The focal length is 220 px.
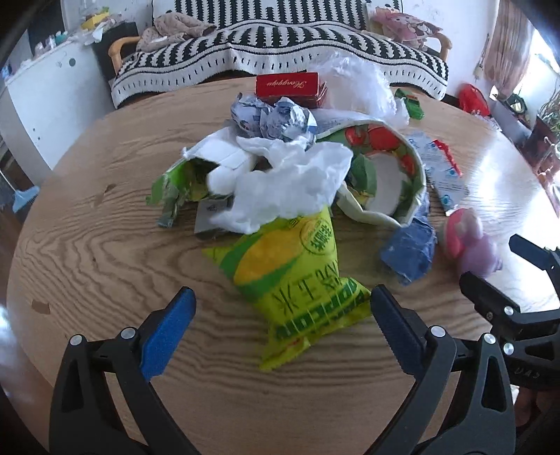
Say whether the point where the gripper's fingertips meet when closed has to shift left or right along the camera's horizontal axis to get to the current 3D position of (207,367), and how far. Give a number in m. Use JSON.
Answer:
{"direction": "left", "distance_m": 0.047}

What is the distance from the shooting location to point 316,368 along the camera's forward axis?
0.368 feet

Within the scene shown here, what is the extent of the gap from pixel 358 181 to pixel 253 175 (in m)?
0.07

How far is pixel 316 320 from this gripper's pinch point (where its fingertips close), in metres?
0.04

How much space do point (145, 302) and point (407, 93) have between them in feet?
1.50

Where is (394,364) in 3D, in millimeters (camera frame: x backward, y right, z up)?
(-108, 77, -92)

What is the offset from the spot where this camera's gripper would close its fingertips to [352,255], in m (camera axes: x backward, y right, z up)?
(-0.021, 0.053, 0.014)

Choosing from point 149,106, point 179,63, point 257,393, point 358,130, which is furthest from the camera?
point 179,63

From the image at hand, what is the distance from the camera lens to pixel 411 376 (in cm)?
10.1

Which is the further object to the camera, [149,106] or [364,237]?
[149,106]

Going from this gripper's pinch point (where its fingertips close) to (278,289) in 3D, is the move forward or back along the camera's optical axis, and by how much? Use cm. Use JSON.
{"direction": "back", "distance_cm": 2.4}

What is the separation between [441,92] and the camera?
0.69m

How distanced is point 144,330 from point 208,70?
0.93m

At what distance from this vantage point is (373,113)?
0.604 feet

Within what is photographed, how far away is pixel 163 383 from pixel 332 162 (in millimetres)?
182

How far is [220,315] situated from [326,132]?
0.508ft

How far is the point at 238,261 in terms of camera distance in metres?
0.11

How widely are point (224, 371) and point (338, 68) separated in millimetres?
277

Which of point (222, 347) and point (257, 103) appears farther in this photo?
point (257, 103)

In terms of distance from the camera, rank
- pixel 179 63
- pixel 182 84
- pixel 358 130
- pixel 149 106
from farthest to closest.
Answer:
pixel 182 84 → pixel 179 63 → pixel 149 106 → pixel 358 130

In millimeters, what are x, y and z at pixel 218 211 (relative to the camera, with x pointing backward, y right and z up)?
(-156, -46, 12)

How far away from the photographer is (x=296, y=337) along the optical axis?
107 mm

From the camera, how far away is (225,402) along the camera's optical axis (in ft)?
0.33

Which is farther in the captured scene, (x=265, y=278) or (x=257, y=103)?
(x=257, y=103)

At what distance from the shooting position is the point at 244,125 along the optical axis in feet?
0.55

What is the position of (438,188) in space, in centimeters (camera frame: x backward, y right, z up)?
(-17.4, 16.1, 4.0)

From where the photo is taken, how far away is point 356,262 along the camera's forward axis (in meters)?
0.15
